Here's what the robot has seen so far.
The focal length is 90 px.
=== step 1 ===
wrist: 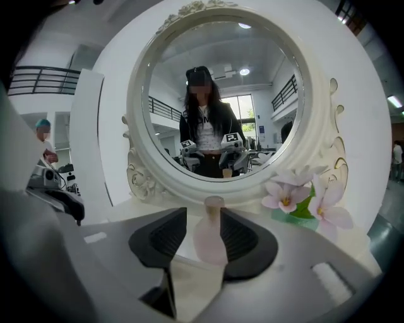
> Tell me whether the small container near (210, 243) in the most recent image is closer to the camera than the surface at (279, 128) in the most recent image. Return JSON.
{"result": true}
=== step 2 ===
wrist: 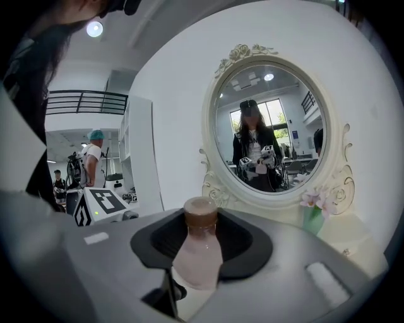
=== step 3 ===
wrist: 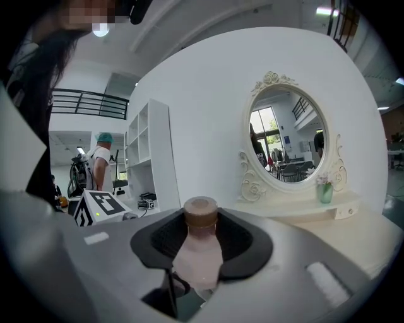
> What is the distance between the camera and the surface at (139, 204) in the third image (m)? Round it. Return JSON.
{"result_m": 0.8}
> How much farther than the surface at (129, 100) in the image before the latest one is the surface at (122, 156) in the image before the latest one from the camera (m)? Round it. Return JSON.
{"result_m": 0.4}
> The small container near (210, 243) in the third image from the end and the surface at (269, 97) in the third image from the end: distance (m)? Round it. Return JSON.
{"result_m": 6.8}
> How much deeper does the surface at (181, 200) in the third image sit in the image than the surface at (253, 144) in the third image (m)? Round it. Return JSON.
{"result_m": 0.4}
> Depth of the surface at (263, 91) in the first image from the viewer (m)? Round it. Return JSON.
{"result_m": 4.3}
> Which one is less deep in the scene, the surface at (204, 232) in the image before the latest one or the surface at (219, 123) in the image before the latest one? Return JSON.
{"result": "surface at (204, 232) in the image before the latest one"}
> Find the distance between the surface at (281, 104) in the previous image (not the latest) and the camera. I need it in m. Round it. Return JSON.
{"result_m": 0.3}
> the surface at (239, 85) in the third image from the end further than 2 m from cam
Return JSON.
{"result": true}
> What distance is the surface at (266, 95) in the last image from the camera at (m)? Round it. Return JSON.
{"result_m": 0.4}
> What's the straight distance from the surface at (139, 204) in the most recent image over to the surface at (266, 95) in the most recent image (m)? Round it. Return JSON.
{"result_m": 1.4}
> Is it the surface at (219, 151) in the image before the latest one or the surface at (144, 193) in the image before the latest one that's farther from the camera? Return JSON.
{"result": "surface at (144, 193) in the image before the latest one"}
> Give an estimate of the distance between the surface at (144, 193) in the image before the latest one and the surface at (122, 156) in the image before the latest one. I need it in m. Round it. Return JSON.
{"result_m": 0.9}
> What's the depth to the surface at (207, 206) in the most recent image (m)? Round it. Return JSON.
{"result_m": 0.1}
